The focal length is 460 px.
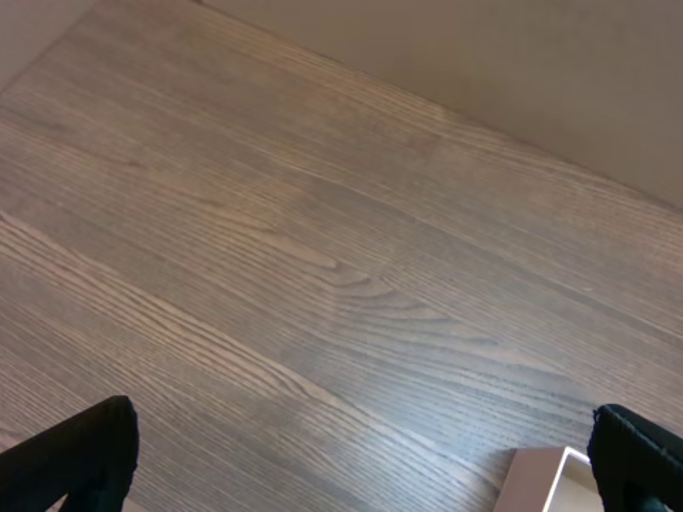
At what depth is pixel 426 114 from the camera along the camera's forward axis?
0.582 m

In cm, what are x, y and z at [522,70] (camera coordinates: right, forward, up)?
(19.4, 48.1, 19.8)

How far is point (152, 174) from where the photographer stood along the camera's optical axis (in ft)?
1.781

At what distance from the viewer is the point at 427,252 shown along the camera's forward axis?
507mm

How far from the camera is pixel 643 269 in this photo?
0.498m

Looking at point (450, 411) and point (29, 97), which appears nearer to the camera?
point (450, 411)

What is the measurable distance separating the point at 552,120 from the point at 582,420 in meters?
0.327

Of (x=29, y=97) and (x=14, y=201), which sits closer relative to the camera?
(x=14, y=201)

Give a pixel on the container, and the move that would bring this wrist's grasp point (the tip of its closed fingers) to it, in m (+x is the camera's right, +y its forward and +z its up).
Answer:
(545,481), offset (0.149, 0.242, -0.136)

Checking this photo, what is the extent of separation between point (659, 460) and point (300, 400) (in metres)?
0.399

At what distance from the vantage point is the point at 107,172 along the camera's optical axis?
54.3cm

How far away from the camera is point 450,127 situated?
0.575 meters

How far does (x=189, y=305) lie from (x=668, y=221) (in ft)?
1.810

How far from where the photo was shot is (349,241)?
1.677 feet

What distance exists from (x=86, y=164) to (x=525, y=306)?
520 millimetres

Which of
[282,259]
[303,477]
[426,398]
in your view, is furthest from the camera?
[282,259]

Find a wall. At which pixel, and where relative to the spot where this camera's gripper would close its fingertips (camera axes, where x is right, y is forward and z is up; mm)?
[595,86], offset (253, 358, 207)

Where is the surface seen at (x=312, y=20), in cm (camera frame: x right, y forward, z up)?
(-3.6, 57.5, 29.2)

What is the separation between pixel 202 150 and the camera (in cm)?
55.7
